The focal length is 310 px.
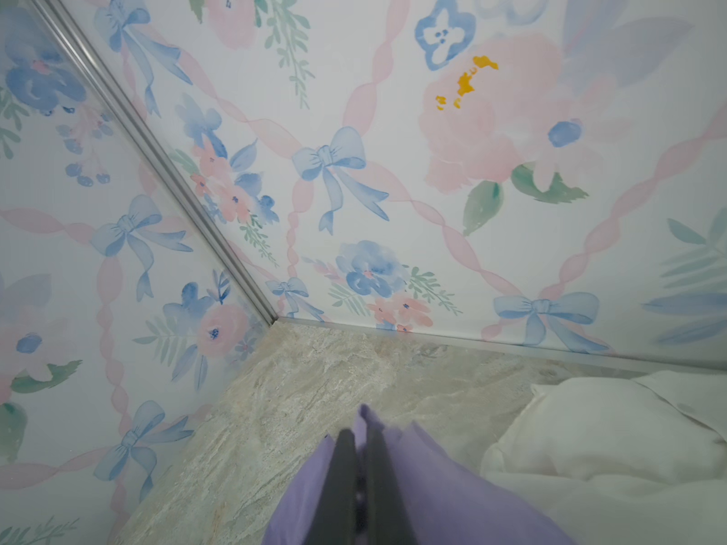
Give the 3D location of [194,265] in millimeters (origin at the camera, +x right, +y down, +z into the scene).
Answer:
(-405, -17, 731)

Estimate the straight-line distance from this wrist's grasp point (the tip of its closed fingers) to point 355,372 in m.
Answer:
0.547

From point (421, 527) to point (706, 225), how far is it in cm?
43.7

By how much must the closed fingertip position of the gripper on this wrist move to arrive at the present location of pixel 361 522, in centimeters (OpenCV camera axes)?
(0.1, 0.7, -1.9)

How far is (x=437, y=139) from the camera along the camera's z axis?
402 mm

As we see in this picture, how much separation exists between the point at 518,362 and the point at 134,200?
0.790 metres

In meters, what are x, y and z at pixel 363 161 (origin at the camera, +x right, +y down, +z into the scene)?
(-0.001, -0.159, 0.468)

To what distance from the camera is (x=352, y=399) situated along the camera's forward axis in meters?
0.577

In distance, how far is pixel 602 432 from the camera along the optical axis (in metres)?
0.309

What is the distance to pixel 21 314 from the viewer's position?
1.588 ft

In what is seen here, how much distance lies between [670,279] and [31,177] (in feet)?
3.118

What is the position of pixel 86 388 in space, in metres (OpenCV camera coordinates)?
(-0.508, 0.200, 0.556)

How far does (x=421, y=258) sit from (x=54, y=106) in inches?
26.83

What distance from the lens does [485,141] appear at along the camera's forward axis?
379mm

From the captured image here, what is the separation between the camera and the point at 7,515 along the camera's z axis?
0.471 m

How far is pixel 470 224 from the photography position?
45.7 cm

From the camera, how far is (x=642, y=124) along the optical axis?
1.012 feet

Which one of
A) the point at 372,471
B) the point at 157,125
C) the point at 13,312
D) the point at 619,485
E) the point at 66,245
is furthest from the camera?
the point at 157,125

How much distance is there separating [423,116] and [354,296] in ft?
1.276

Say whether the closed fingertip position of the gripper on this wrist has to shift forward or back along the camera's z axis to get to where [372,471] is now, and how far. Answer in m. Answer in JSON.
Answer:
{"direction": "back", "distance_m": 0.021}

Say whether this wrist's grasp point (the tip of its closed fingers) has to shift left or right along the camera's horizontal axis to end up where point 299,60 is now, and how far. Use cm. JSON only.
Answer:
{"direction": "left", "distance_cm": 8.5}

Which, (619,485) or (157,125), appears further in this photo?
(157,125)

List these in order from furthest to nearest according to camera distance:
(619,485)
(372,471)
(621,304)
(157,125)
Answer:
(157,125) > (621,304) > (619,485) > (372,471)

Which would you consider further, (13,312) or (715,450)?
(13,312)

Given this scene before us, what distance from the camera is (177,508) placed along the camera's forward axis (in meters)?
0.542

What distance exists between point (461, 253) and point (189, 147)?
559 millimetres

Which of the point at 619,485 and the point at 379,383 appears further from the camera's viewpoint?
the point at 379,383
